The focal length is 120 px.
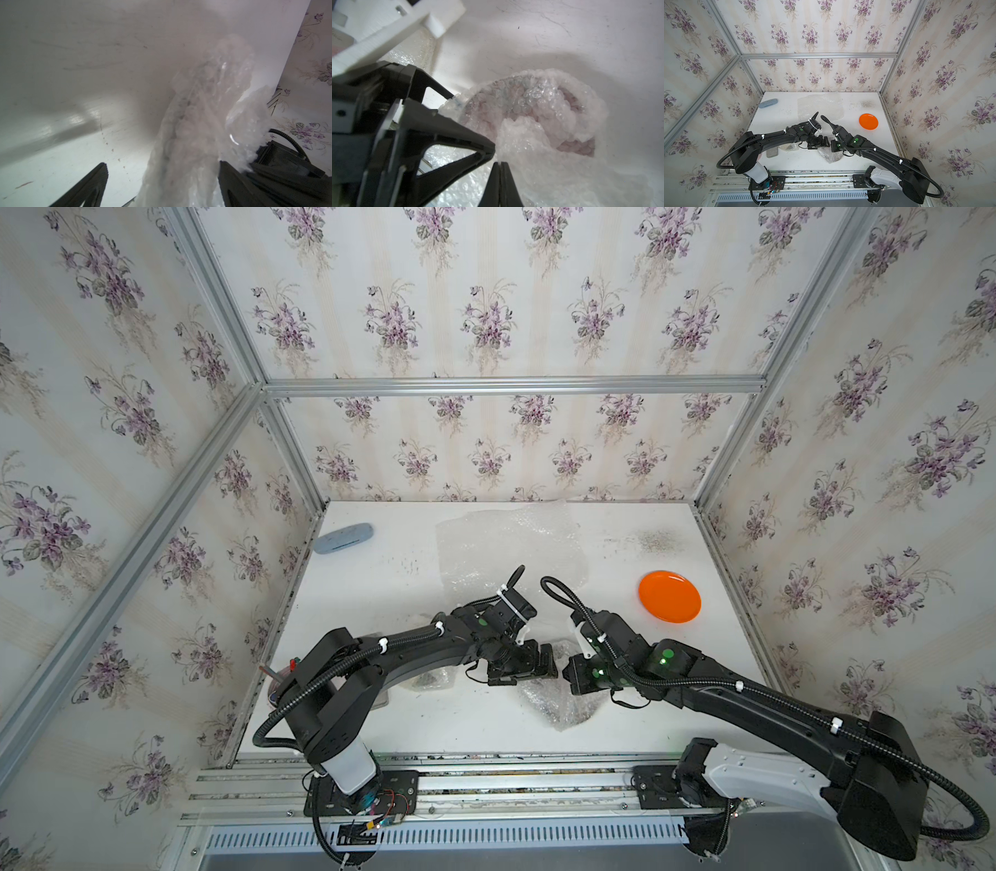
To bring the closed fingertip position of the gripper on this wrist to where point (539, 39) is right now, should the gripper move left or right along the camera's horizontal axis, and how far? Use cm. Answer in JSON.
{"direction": "right", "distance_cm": 6.0}

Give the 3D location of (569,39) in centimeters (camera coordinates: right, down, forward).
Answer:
(9.5, -7.9, 15.4)

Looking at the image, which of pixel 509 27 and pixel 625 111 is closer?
pixel 625 111

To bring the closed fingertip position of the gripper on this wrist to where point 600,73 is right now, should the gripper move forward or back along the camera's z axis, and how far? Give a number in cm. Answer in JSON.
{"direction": "forward", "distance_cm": 4.7}

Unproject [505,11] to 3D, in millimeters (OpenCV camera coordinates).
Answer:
(12, -137, 185)

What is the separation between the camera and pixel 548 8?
0.536ft

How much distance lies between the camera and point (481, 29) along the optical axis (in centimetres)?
20.2

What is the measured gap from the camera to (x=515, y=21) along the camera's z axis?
0.589 ft

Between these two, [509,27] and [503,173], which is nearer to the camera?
[503,173]

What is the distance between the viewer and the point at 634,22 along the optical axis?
13.1 cm

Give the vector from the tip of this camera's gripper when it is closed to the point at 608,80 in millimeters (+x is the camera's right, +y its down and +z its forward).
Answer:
(132, -76, 45)

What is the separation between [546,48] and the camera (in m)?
0.164

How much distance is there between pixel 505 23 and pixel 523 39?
1.62 inches

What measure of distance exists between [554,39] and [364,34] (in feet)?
0.623

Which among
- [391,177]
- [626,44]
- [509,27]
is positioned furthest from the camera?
[509,27]

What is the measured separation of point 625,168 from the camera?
5.40 inches

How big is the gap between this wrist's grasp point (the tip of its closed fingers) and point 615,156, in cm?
14.8

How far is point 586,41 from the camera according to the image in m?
0.148

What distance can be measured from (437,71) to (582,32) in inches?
10.09

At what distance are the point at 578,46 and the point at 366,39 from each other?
205 millimetres

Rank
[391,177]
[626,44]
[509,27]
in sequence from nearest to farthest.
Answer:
1. [391,177]
2. [626,44]
3. [509,27]

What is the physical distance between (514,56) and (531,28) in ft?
0.141

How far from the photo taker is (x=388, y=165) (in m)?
0.062

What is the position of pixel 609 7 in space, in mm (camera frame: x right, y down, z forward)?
(133, -108, 139)

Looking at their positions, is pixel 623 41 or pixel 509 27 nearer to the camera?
pixel 623 41

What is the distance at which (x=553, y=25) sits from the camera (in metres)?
0.161

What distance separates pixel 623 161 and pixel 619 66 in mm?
104
